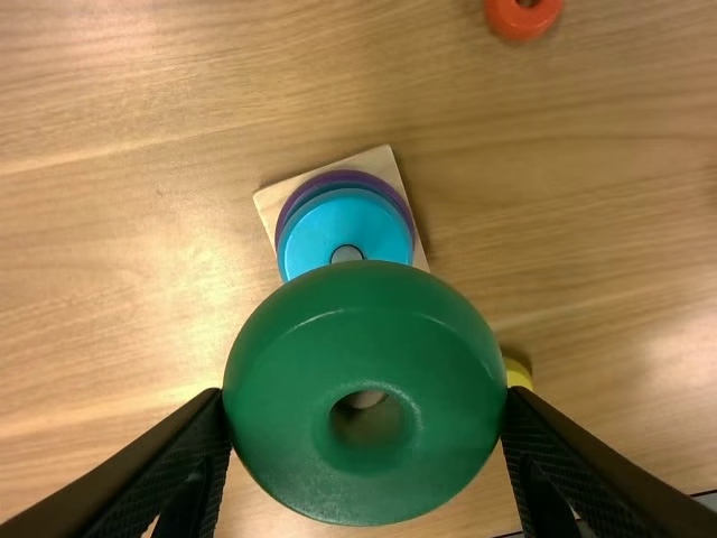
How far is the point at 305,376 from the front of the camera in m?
0.08

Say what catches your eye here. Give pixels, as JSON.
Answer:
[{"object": "dark green ring", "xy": [281, 371]}, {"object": "peg", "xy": [348, 253]}]

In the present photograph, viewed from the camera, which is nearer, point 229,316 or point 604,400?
point 229,316

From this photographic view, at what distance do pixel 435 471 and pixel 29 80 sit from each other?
29.0cm

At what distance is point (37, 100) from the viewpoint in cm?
24.3

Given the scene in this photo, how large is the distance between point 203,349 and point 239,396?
227mm

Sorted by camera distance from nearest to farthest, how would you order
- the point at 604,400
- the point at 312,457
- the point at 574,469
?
the point at 574,469 < the point at 312,457 < the point at 604,400

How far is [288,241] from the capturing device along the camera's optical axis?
0.653ft

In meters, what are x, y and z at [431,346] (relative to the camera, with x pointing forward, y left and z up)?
(0.079, -0.012, -0.014)

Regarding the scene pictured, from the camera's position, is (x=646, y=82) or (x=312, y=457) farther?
(x=646, y=82)

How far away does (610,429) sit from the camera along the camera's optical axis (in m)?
0.34

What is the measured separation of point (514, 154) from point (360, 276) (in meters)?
0.23

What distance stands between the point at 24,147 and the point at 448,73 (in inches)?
9.83

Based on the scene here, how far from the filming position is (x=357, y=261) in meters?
0.09

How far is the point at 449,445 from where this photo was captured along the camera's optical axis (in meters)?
0.08

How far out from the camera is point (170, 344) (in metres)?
0.29

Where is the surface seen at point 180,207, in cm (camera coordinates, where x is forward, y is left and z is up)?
(26.5, 11.0, 3.6)

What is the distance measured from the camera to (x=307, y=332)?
7.7 cm
